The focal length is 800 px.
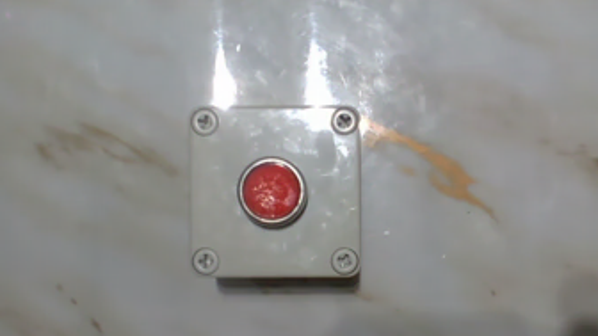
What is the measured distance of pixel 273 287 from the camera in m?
0.425

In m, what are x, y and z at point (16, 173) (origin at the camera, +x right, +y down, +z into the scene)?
(-0.149, 0.003, 0.434)

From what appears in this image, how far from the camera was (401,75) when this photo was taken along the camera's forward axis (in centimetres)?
42.8

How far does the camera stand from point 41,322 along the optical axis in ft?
1.406

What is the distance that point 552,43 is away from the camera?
1.397ft

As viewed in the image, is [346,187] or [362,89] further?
[362,89]

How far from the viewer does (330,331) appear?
16.64 inches

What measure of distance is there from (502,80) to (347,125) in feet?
0.400

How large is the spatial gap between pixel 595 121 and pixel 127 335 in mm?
272

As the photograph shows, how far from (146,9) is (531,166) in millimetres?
219

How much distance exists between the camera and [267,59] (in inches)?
17.00

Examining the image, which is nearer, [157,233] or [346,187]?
[346,187]

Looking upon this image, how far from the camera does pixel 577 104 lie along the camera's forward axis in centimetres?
42.4

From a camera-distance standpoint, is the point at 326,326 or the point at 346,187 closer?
the point at 346,187

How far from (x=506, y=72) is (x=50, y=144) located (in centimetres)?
24.3

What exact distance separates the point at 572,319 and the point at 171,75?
248mm

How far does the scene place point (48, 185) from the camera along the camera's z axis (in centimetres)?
43.3

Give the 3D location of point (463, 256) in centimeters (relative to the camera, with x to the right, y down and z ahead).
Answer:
(8.7, 4.7, 42.2)

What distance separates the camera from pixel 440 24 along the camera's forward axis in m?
0.429

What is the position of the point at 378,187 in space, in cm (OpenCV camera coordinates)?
(4.2, 1.0, 42.6)

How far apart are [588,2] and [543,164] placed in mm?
87
